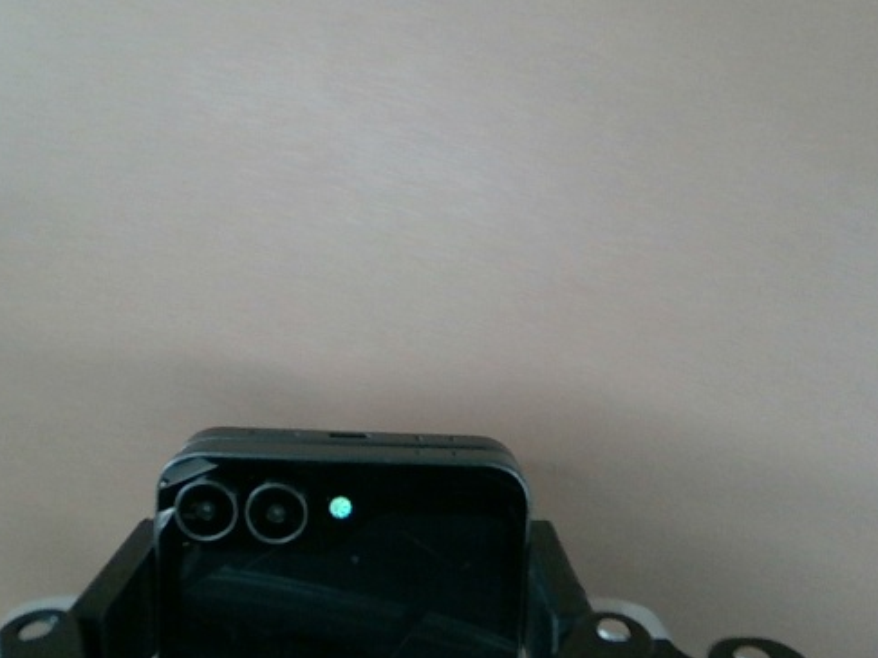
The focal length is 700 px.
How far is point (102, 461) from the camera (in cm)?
23.1
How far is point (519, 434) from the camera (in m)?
0.220
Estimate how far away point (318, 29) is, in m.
0.225
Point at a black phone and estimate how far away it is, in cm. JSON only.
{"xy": [342, 568], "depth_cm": 13.4}
